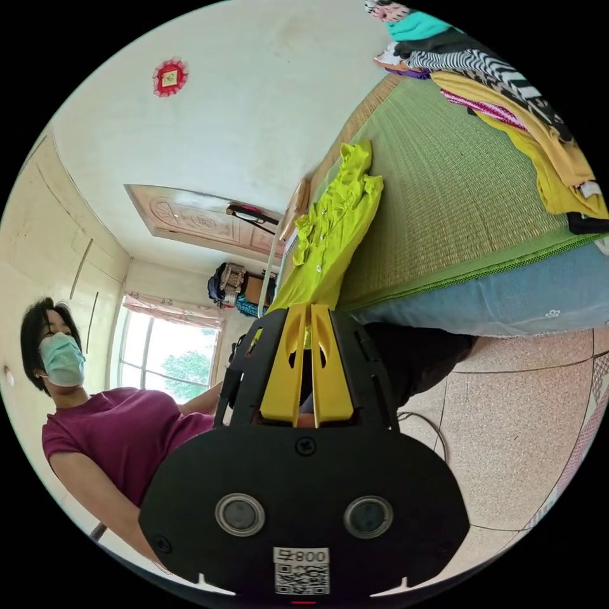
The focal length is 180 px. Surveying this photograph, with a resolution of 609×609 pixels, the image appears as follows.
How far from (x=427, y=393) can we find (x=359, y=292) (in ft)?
2.405

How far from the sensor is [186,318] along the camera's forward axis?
10.187 ft

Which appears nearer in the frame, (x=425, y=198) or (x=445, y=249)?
(x=445, y=249)

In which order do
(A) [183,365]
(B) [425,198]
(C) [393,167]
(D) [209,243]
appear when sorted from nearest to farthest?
1. (B) [425,198]
2. (C) [393,167]
3. (D) [209,243]
4. (A) [183,365]

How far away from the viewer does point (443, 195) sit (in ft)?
0.665

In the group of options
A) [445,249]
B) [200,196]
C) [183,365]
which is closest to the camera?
[445,249]

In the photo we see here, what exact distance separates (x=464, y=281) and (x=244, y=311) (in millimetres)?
3465

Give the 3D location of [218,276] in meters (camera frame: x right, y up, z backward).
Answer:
(-1.404, 0.530, -2.603)

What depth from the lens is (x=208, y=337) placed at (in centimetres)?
339.3

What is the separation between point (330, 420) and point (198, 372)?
418.8cm

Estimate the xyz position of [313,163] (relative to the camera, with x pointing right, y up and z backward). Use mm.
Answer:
(45, 1052, -1029)

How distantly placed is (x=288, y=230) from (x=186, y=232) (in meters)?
1.973

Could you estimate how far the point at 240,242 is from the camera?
7.780ft

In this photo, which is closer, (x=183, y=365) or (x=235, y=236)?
(x=235, y=236)

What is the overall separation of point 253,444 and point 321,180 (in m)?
1.209

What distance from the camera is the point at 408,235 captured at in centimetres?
27.5

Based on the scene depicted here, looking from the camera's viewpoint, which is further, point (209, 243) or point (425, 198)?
point (209, 243)

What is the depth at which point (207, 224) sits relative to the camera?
194.6 cm

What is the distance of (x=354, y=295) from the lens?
0.397m

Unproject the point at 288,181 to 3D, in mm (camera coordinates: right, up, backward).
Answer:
(-151, 1043, -1225)

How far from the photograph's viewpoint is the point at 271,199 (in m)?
1.448

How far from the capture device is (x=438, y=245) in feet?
0.690

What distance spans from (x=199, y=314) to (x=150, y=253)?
159.7 cm
